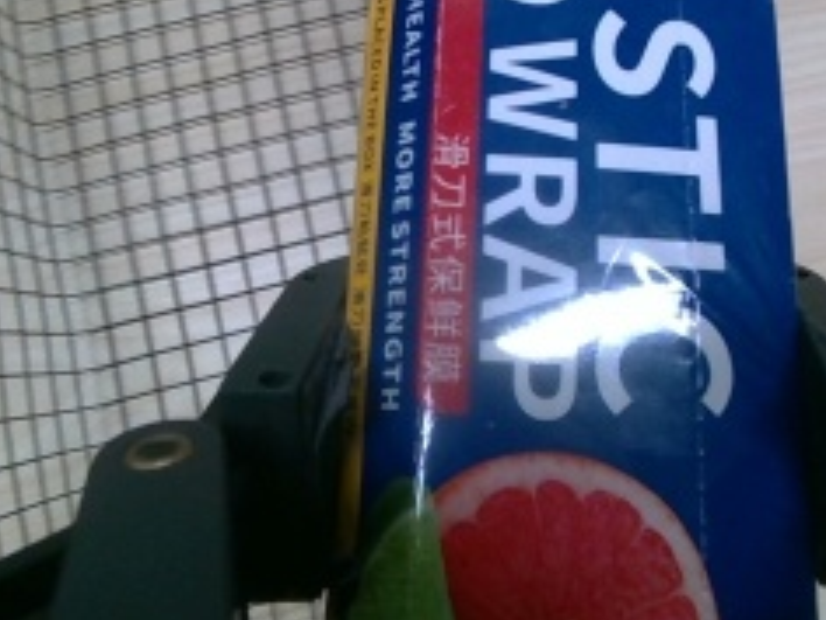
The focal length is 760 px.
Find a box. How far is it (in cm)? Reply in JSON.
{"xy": [575, 499], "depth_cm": 7.6}
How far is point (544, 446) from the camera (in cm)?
7.7
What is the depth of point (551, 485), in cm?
7.6
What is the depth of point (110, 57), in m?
0.275
